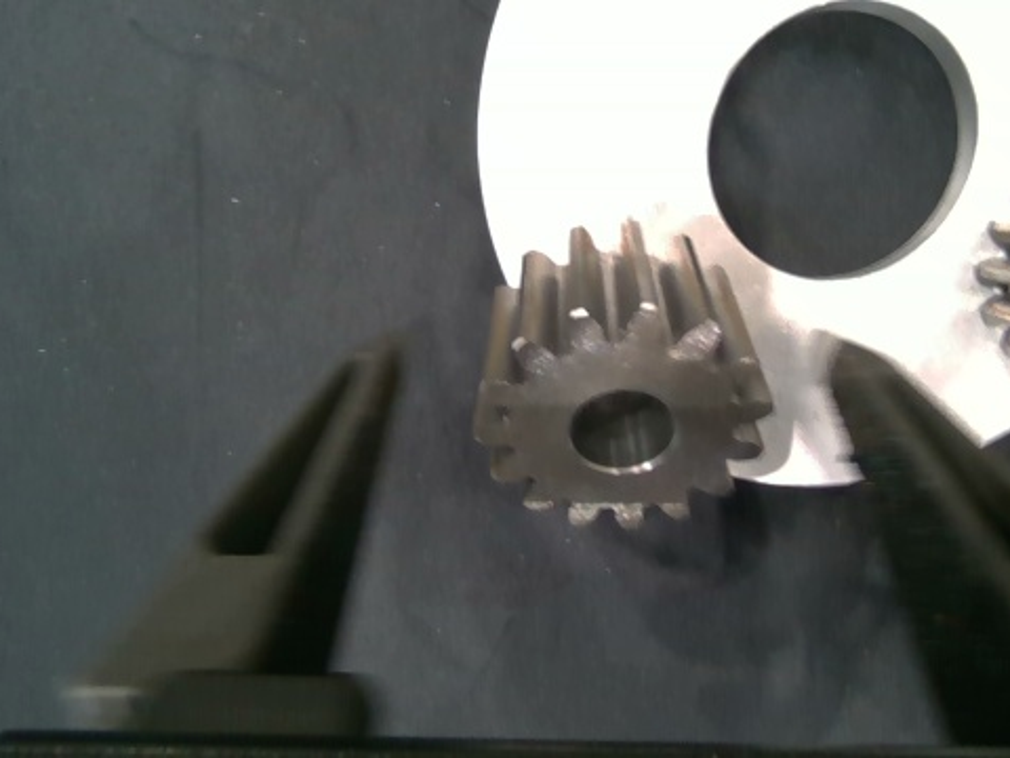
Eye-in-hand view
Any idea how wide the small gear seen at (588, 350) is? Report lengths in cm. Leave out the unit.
4.4
